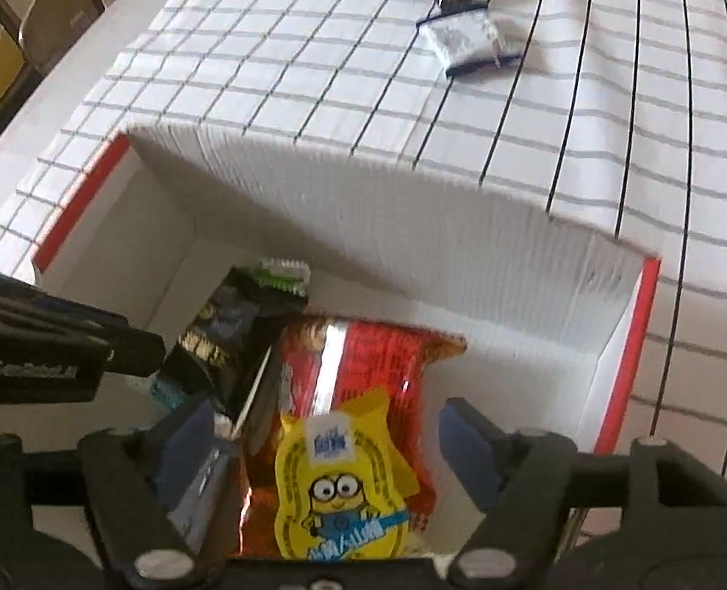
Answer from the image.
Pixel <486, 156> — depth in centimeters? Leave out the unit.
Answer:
35.7
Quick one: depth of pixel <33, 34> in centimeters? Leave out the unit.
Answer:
61.7
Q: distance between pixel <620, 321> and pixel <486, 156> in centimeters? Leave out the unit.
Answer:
16.6
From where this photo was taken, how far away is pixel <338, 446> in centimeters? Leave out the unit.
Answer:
21.2
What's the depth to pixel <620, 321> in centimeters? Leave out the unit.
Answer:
23.4
